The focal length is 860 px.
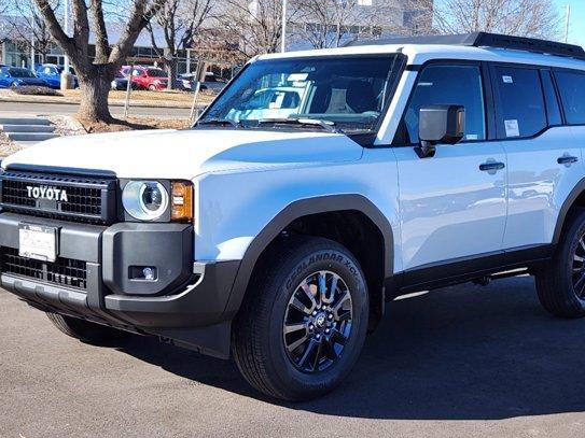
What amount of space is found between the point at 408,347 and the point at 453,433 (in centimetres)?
151

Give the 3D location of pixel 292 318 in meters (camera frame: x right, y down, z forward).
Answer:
(0.00, 0.53, 4.63)

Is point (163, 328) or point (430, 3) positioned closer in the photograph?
point (163, 328)

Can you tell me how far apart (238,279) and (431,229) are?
59.8 inches

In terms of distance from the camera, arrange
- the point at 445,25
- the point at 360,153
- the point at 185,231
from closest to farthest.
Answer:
the point at 185,231, the point at 360,153, the point at 445,25

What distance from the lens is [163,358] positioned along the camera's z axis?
544cm

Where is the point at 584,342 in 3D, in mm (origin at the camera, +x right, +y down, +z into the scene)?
(2069, 878, 6089)

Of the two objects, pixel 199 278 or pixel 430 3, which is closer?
pixel 199 278

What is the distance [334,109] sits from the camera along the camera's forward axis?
213 inches

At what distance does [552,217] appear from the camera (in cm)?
624

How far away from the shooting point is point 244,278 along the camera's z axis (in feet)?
14.0

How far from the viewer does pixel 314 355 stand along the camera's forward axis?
4743mm

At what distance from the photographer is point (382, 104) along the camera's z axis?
5.20 meters

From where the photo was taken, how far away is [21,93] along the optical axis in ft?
138

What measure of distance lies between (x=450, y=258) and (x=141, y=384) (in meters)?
2.06

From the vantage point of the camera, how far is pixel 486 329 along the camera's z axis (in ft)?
21.0

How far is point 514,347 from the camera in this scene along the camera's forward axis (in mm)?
5935

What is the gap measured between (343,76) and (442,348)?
1.94m

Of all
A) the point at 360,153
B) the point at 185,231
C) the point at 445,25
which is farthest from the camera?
the point at 445,25

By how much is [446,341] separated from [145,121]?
69.8 ft

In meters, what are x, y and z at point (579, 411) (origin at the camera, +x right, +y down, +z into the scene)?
(1.56, 1.05, 4.69)

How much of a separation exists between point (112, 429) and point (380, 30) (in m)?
36.1

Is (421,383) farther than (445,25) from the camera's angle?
No
